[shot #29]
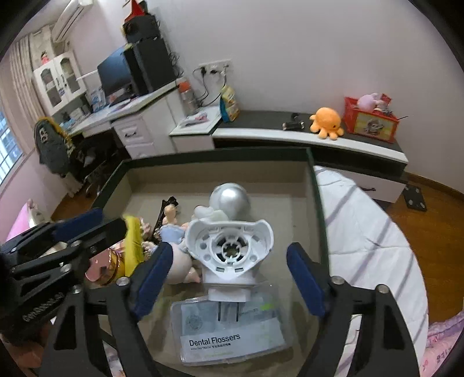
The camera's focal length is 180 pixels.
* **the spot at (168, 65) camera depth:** 0.928 m
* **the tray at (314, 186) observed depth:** 0.159 m
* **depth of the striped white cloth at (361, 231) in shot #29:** 0.161 m
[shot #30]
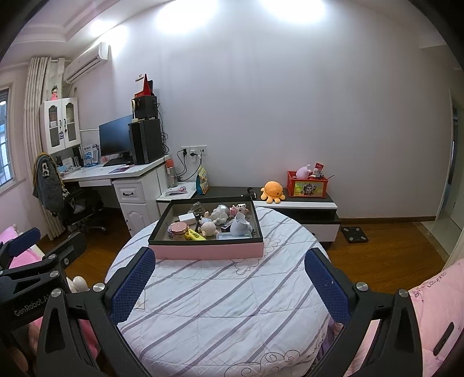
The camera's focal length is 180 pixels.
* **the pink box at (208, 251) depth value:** 0.408 m
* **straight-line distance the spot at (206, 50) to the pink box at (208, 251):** 1.666 m
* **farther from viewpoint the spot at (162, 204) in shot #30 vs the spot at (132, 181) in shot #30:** the spot at (162, 204) in shot #30
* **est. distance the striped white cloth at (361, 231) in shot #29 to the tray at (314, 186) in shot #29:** 0.085 m
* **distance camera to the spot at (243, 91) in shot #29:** 1.062 m
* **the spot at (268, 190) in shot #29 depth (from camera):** 0.227 m
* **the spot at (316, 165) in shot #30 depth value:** 1.456 m
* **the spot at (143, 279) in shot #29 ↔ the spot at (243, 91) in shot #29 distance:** 1.264 m
